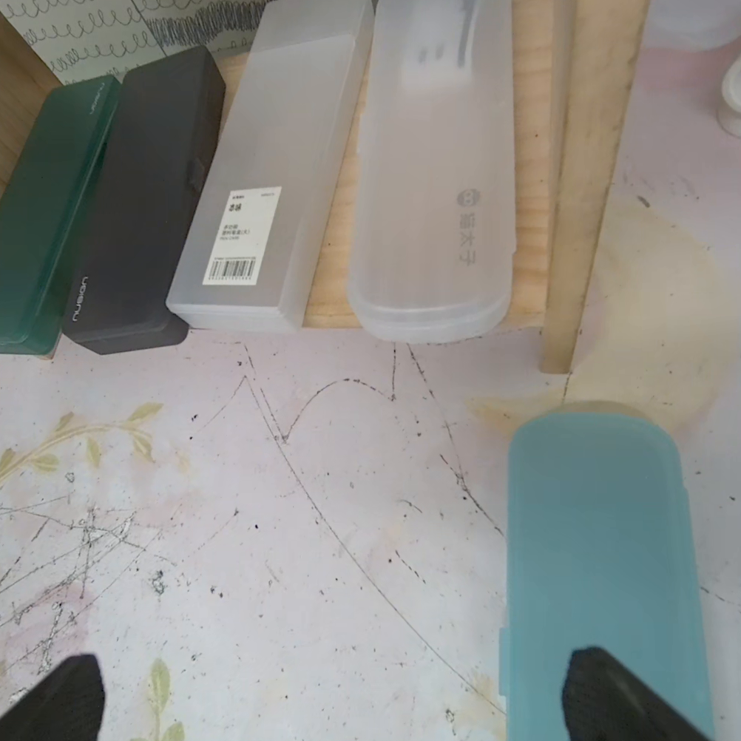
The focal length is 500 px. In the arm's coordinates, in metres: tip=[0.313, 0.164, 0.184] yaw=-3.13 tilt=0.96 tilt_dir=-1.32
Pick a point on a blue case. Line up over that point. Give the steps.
Blue case: at (603, 584)
Spot straight below the gripper: (440, 666)
Offset right in the picture ≈ 0.075 m
Offset up in the picture ≈ 0.031 m
Picture right, in the arm's axes = (cos(yaw), sin(yaw)) = (cos(-3.13), sin(-3.13)) = (-1.000, -0.012)
Picture up, in the arm's axes = (-sin(yaw), cos(yaw)) = (0.012, -1.000)
Move = offset right * picture right + offset up * picture up = 0.075 * (-1.000, -0.012) + 0.031 * (0.012, -1.000) = (-0.075, -0.032) m
Goal = tip + move = (0.313, 0.164) + (-0.075, -0.032) = (0.238, 0.132) m
Distance to move = sqrt((-0.075)^2 + (-0.032)^2) = 0.082 m
Already lined up (within 0.02 m)? 0.082 >= 0.02, so no
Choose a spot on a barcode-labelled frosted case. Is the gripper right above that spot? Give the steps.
Barcode-labelled frosted case: at (243, 276)
Spot straight below the gripper: (440, 666)
Offset right in the picture ≈ -0.071 m
Offset up in the picture ≈ 0.161 m
Picture right, in the arm's axes = (cos(yaw), sin(yaw)) = (cos(-3.13), sin(-3.13)) = (-1.000, -0.012)
Picture up, in the arm's axes = (-sin(yaw), cos(yaw)) = (0.012, -1.000)
Move = offset right * picture right + offset up * picture up = -0.071 * (-1.000, -0.012) + 0.161 * (0.012, -1.000) = (0.073, -0.160) m
Goal = tip + move = (0.313, 0.164) + (0.073, -0.160) = (0.386, 0.004) m
Distance to move = sqrt(0.073^2 + (-0.160)^2) = 0.176 m
Lined up (within 0.02 m)? 0.176 >= 0.02, so no
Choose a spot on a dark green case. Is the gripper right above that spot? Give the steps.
Dark green case: at (12, 298)
Spot straight below the gripper: (440, 666)
Offset right in the picture ≈ -0.233 m
Offset up in the picture ≈ 0.186 m
Picture right, in the arm's axes = (cos(yaw), sin(yaw)) = (cos(-3.13), sin(-3.13)) = (-1.000, -0.012)
Picture up, in the arm's axes = (-sin(yaw), cos(yaw)) = (0.012, -1.000)
Move = offset right * picture right + offset up * picture up = -0.233 * (-1.000, -0.012) + 0.186 * (0.012, -1.000) = (0.235, -0.183) m
Goal = tip + move = (0.313, 0.164) + (0.235, -0.183) = (0.548, -0.019) m
Distance to move = sqrt(0.235^2 + (-0.183)^2) = 0.298 m
Lined up (within 0.02 m)? 0.298 >= 0.02, so no
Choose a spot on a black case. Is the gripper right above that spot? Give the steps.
Black case: at (169, 97)
Spot straight below the gripper: (440, 666)
Offset right in the picture ≈ -0.133 m
Offset up in the picture ≈ 0.304 m
Picture right, in the arm's axes = (cos(yaw), sin(yaw)) = (cos(-3.13), sin(-3.13)) = (-1.000, -0.012)
Picture up, in the arm's axes = (-sin(yaw), cos(yaw)) = (0.012, -1.000)
Move = offset right * picture right + offset up * picture up = -0.133 * (-1.000, -0.012) + 0.304 * (0.012, -1.000) = (0.137, -0.302) m
Goal = tip + move = (0.313, 0.164) + (0.137, -0.302) = (0.450, -0.138) m
Distance to move = sqrt(0.137^2 + (-0.302)^2) = 0.332 m
Lined up (within 0.02 m)? 0.332 >= 0.02, so no
